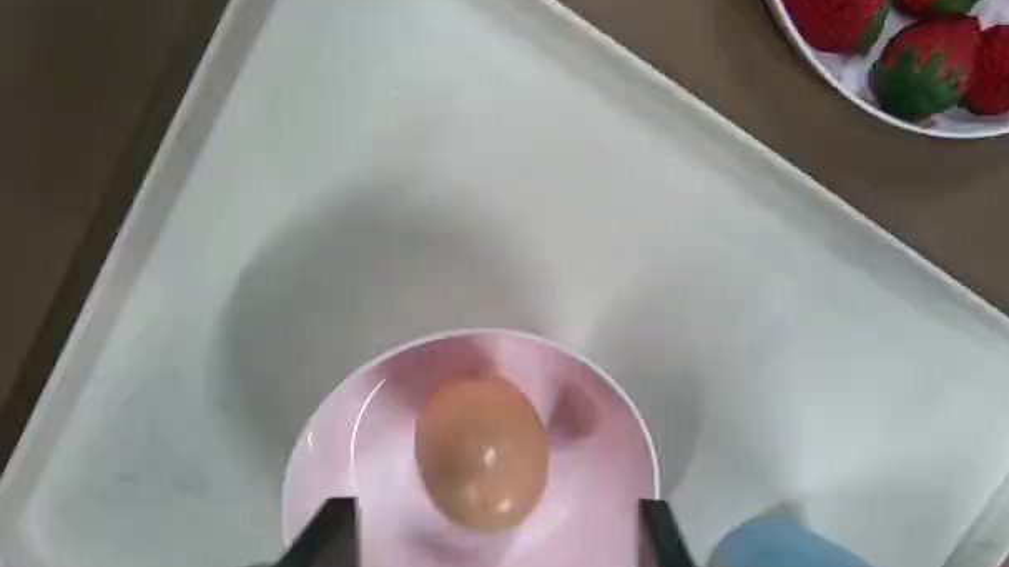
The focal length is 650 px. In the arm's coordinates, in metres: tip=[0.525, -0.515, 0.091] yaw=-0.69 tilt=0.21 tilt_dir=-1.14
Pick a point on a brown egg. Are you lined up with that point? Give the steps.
Brown egg: pixel (482, 449)
Where the gripper would land: (483, 459)
Offset right in the image ≈ 0.001 m
Offset up in the image ≈ 0.002 m
Image right, in the arm's axes = (cos(yaw), sin(yaw)) = (cos(-0.69), sin(-0.69)) = (0.771, -0.637)
Image up, in the arm's axes = (-sin(yaw), cos(yaw)) = (0.637, 0.771)
Move = offset right · image right + offset up · image up = 0.001 · (0.771, -0.637) + 0.002 · (0.637, 0.771) = (0.002, 0.001) m
New position = tip + move = (0.525, -0.515) + (0.002, 0.001) = (0.527, -0.514) m
Distance to move = √(0.002² + 0.001²) = 0.002 m
Lined up (within 0.02 m)? 0.002 < 0.02, so yes
